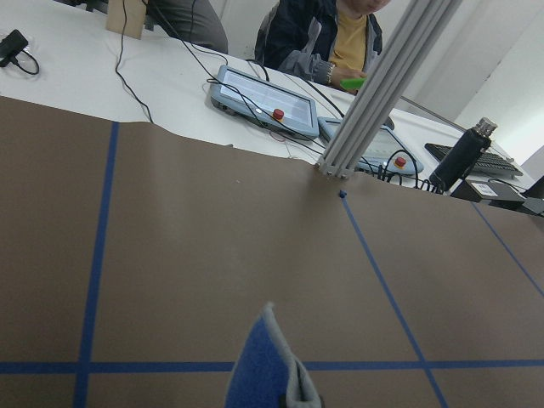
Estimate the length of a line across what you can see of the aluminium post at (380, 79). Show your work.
Actual size ≈ 6.9 cm
Edge pixels: (368, 71), (402, 93)
Size in the image = √((402 − 368)² + (93 − 71)²) = 40 px
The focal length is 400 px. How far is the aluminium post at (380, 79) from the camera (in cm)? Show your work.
Depth = focal length × actual size ÷ size in the image = 400 × 6.9 ÷ 40 = 69.0 cm
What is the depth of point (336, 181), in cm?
75.8
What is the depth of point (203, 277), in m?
0.472
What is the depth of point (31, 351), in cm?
34.2
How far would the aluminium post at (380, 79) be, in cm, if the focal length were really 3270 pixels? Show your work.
Depth = focal length × actual size ÷ size in the image = 3270 × 6.9 ÷ 40 = 564.1 cm
